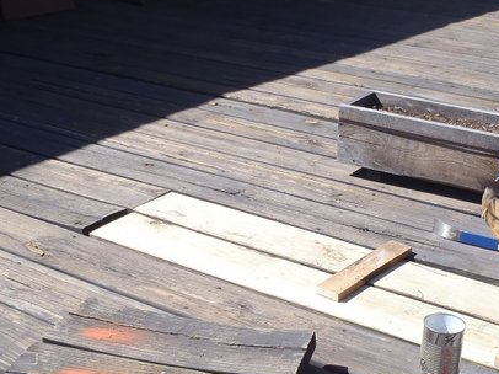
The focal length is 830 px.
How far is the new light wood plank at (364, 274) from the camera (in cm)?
281.1
